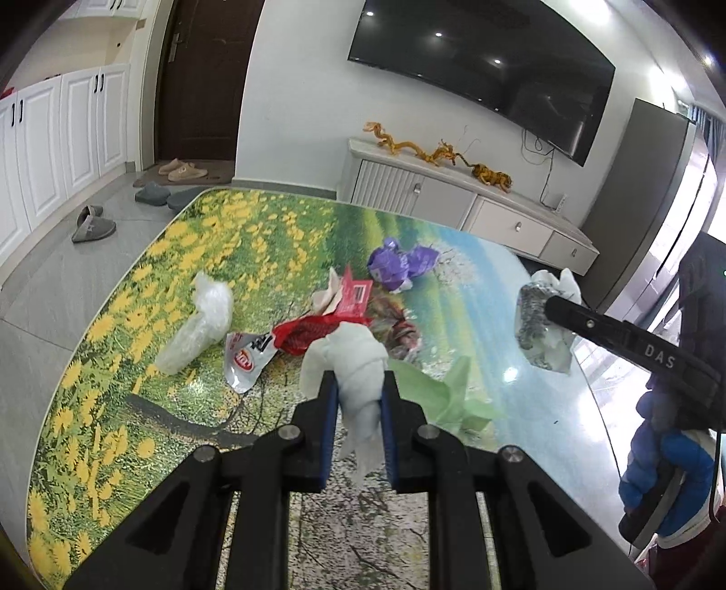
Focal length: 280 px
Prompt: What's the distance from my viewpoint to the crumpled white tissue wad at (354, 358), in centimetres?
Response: Around 11.5 cm.

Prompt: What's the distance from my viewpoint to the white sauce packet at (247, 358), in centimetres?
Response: Around 19.4 cm.

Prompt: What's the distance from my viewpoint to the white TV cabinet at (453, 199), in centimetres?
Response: Around 120.9 cm.

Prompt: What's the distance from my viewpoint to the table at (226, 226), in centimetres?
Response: Around 33.1 cm.

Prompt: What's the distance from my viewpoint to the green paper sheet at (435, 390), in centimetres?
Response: Around 17.3 cm.

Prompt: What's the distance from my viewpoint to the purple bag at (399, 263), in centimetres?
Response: Around 28.0 cm.

